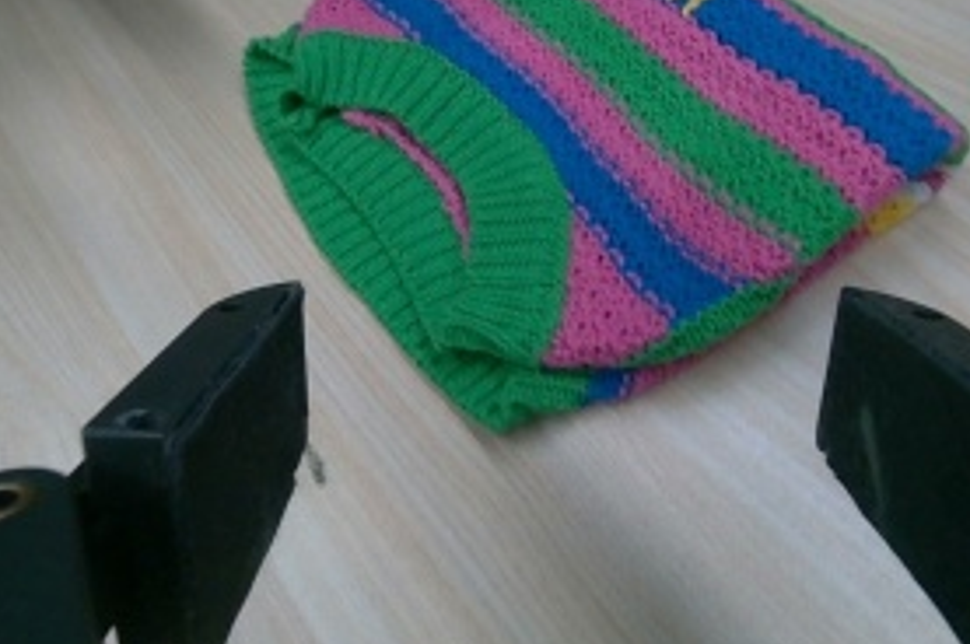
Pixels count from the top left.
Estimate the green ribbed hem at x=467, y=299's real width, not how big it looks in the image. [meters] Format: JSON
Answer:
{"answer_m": 0.059}
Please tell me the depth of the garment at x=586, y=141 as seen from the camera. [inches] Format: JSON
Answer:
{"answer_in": 7.4}
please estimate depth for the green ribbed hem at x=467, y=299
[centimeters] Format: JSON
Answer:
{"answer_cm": 17.3}
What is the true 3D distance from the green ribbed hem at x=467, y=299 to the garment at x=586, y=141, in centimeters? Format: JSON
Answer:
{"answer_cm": 5.0}
